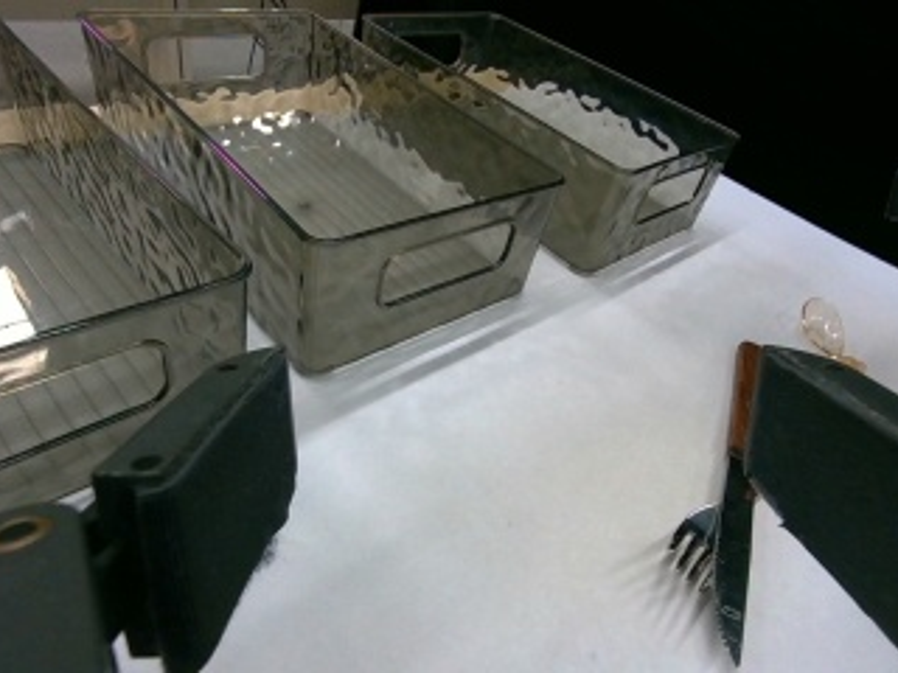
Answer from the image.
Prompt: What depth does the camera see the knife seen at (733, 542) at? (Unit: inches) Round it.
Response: Approx. 10 in

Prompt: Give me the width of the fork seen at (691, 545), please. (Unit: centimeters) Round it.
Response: Approx. 2 cm

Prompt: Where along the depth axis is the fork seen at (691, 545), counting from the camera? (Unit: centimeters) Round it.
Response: Approx. 26 cm

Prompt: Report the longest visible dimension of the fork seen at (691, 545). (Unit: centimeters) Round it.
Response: Approx. 3 cm

